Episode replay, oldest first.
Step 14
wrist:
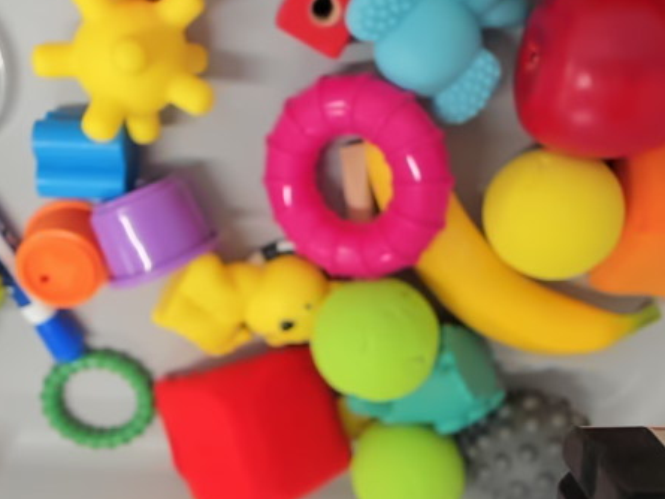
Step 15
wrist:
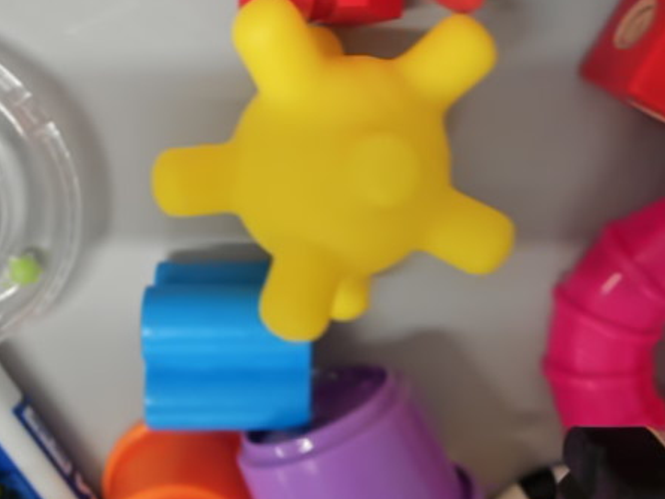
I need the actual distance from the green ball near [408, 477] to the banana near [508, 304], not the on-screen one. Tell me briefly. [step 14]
Just about 10.6 cm.
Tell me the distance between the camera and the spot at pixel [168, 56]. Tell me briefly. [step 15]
Estimated at 18.8 cm.
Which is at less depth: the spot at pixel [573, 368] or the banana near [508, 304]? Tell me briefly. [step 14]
Should be the banana near [508, 304].
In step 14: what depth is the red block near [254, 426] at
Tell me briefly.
Somewhere near 38.4 cm.
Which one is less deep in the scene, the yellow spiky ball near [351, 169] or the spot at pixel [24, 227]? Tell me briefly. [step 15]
The yellow spiky ball near [351, 169] is in front.
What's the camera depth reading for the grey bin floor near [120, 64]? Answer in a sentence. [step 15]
The camera is 18.8 cm from the grey bin floor near [120, 64].
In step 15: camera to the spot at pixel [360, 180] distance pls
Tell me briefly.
The camera is 13.8 cm from the spot at pixel [360, 180].
